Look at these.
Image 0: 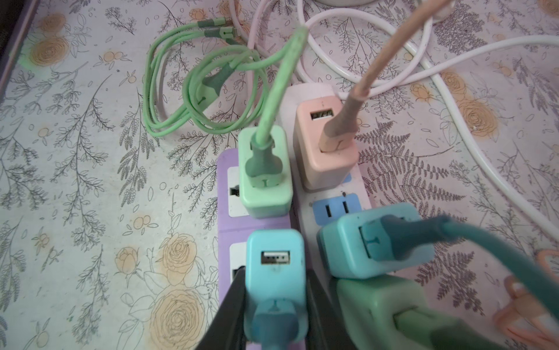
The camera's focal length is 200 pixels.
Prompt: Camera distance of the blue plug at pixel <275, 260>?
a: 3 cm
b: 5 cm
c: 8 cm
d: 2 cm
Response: c

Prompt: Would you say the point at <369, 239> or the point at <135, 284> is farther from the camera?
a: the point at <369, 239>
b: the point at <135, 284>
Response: b

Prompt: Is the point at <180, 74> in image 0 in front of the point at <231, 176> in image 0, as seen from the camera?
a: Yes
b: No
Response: b

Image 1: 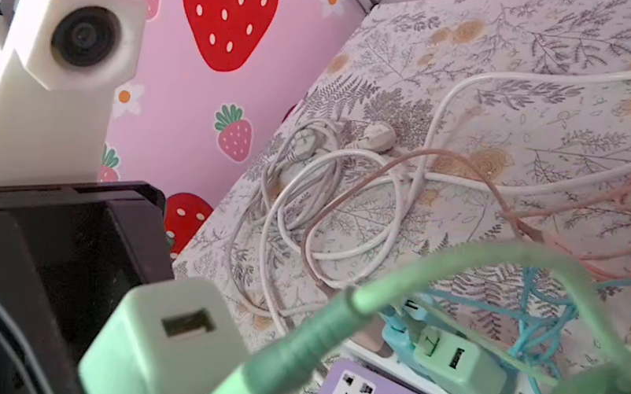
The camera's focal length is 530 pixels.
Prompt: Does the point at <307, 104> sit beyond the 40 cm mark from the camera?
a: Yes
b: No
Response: a

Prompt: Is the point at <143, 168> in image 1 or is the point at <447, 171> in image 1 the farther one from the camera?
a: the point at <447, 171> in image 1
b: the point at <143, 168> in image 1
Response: b

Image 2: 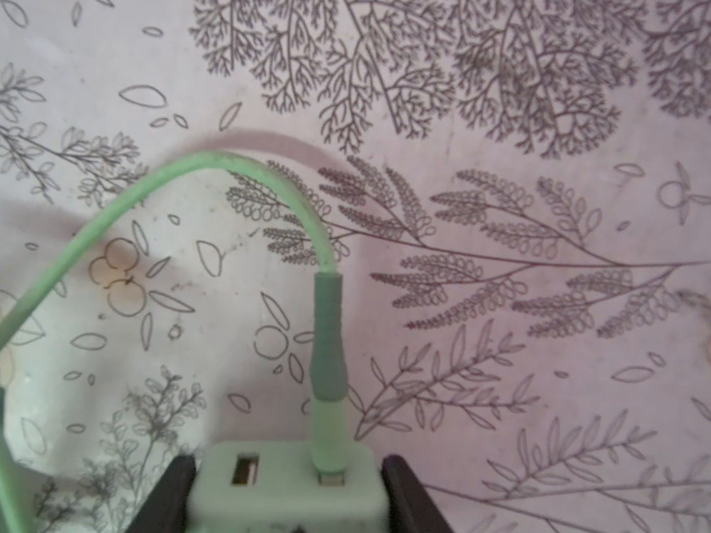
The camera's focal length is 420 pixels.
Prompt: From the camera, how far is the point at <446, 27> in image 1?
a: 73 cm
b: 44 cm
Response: a

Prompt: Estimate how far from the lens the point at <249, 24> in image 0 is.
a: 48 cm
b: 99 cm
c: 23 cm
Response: c

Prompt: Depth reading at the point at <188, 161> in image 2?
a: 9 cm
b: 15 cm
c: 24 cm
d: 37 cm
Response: a

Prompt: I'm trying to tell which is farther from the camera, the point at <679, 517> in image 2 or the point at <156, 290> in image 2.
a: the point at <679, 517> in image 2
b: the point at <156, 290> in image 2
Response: a

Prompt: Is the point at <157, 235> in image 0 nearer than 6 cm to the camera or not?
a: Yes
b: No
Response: b

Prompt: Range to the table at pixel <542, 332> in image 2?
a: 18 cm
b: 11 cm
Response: b

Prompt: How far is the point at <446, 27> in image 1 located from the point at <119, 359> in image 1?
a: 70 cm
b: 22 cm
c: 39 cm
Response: a

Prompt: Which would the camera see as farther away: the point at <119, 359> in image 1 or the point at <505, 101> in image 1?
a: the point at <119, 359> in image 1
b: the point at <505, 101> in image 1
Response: b

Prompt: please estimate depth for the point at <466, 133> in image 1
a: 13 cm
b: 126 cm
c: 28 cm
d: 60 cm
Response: d

